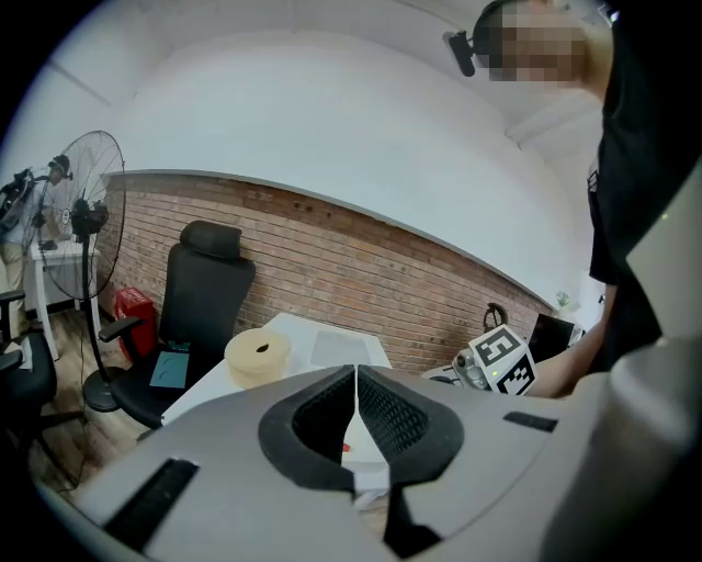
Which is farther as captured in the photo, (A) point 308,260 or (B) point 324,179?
(A) point 308,260

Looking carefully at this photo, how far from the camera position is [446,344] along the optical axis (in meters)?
1.140

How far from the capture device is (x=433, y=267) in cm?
104.8

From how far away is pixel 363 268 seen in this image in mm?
981

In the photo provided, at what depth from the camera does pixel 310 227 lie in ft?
2.986

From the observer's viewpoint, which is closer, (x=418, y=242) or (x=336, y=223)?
(x=336, y=223)

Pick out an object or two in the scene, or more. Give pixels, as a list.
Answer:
- bottle [346, 448]

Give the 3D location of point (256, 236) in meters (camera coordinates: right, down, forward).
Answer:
(-0.576, -0.267, 0.871)

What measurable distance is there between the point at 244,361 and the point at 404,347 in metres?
1.010

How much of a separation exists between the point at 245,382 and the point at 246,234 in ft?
2.755

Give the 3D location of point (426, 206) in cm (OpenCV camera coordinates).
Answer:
(40.8, -42.7, 85.0)

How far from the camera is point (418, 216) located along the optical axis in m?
0.851

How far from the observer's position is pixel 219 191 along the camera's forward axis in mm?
798

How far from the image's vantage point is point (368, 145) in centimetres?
76.6

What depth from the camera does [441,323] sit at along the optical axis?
110.8 centimetres

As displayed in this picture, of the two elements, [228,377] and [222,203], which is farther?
[222,203]

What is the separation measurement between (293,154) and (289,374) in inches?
39.89

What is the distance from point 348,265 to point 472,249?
0.801m
